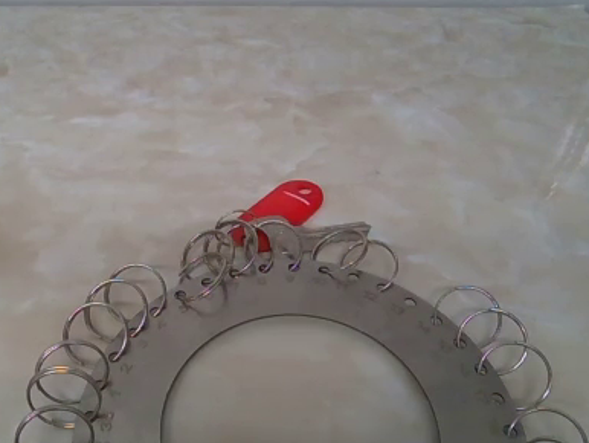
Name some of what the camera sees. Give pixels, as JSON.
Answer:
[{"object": "flat silvery metal keyring", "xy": [356, 301]}]

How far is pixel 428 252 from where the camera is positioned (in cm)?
25.1

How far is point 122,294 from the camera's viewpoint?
0.220m

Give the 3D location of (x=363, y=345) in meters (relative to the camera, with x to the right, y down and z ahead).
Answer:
(0.024, 0.044, 0.214)

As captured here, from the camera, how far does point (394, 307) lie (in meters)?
0.225

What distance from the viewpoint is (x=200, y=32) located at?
374 mm

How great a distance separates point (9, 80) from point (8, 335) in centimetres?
17.7

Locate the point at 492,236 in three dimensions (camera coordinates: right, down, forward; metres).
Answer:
(0.082, 0.006, 0.261)

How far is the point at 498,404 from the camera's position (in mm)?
198

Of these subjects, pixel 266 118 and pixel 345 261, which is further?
pixel 266 118

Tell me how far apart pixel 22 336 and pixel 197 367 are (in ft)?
0.210

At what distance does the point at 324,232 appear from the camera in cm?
25.3

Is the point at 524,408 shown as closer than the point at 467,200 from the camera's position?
Yes

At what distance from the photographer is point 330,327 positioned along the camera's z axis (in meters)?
0.218

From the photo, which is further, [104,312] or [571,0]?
[571,0]

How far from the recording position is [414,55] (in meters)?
0.371

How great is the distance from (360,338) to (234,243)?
0.064 meters

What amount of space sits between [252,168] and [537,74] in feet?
0.623
